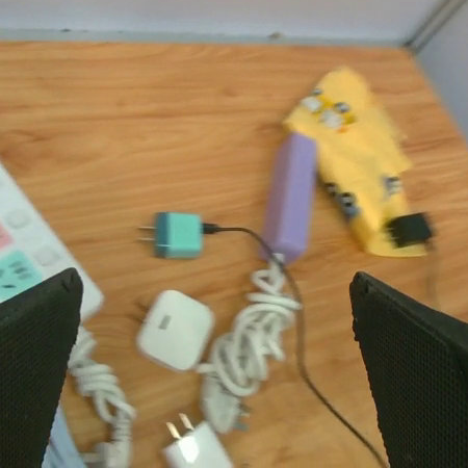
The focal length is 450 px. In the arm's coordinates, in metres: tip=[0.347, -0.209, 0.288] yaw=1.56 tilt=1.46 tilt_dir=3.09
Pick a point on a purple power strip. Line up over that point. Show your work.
Purple power strip: pixel (289, 208)
Spot straight below the gripper: (103, 413)
Gap right in the image ≈ 0.156 m
Gap up in the image ≈ 0.206 m
Image right, in the arm's axes = (cos(yaw), sin(yaw)) = (cos(1.56), sin(1.56)) = (0.011, 1.000)
Image up, in the arm's axes = (-sin(yaw), cos(yaw)) = (-1.000, 0.011)
Move = gap right × image right + gap up × image up = 0.156 × (0.011, 1.000) + 0.206 × (-1.000, 0.011) = (-0.204, 0.158) m
Goal = tip + move = (0.347, -0.209) + (-0.204, 0.158) = (0.143, -0.051) m
Distance to move = √((-0.204)² + 0.158²) = 0.258 m
Lined up already (within 0.02 m)? 0.258 ≥ 0.02, so no
